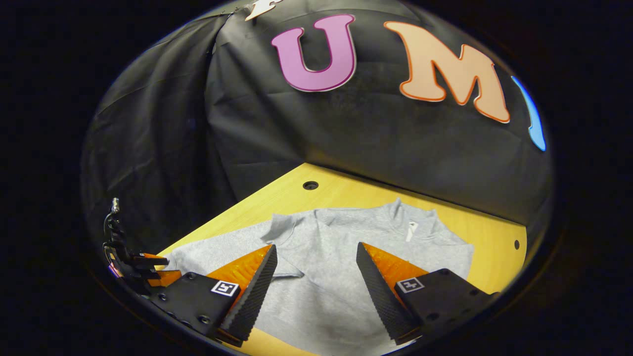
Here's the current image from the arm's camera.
Prompt: Which is the more faraway one, the spot at pixel (430, 266) or the spot at pixel (241, 272)?
Response: the spot at pixel (430, 266)

Prompt: Looking at this photo, would you say the spot at pixel (374, 107) is nearer to the camera than the white tag at (410, 230)? If something is missing from the image, reply missing.
Response: no

Prompt: Where in the image do you see the sweatshirt, and how far from the camera (in mm)? If something is missing from the image, reply missing.
Response: (346, 247), 315 mm

Prompt: Compute the depth of the spot at pixel (336, 212) in camera coordinates.
Response: 381 mm

